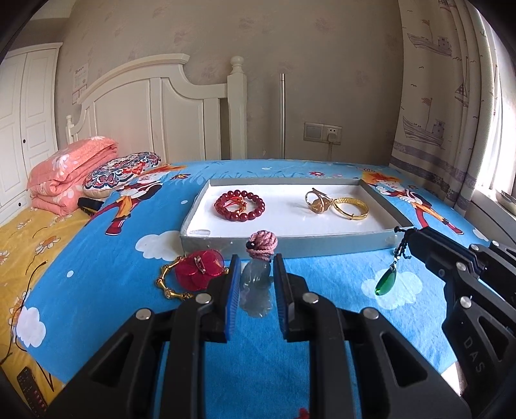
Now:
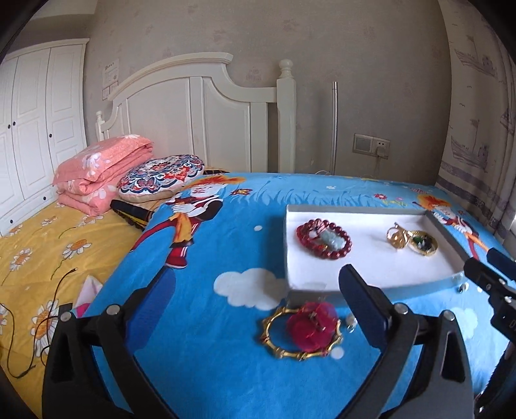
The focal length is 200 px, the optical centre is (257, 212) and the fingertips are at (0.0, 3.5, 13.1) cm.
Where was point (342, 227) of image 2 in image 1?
[259, 195]
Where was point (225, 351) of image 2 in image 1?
[129, 292]
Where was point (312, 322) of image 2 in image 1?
[196, 266]
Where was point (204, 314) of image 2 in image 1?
[123, 265]
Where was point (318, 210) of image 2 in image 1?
[239, 183]
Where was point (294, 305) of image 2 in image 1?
[188, 254]
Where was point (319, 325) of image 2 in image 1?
[202, 268]
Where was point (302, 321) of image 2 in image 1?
[188, 264]
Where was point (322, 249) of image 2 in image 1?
[231, 212]
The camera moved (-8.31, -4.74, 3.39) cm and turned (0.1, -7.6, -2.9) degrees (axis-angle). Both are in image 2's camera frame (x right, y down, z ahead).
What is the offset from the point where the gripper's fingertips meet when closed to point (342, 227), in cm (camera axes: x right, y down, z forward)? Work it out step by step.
Same point in image 1: (259, 195)
Lens distortion: too large to triangulate
Depth by eye: about 29.7 cm
Right of the camera: about 13.5 cm
Down from the camera: about 2.3 cm
Offset = (right, down, depth) - fingertips = (13.5, 2.3, 29.7) - (0.0, 3.5, 13.1) = (13.5, -1.2, 16.6) cm
Would closing now pinch that exact spot? no
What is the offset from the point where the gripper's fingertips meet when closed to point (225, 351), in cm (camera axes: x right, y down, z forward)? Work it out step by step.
Same point in image 1: (129, 292)
Lens distortion: too large to triangulate
Depth by eye: about 14.3 cm
Right of the camera: about -2.8 cm
Down from the camera: about 12.3 cm
Offset = (right, down, depth) - fingertips = (-2.8, 12.3, 14.3) - (0.0, 3.5, 13.1) = (-2.8, 8.8, 1.2) cm
Would closing now pinch that exact spot? no
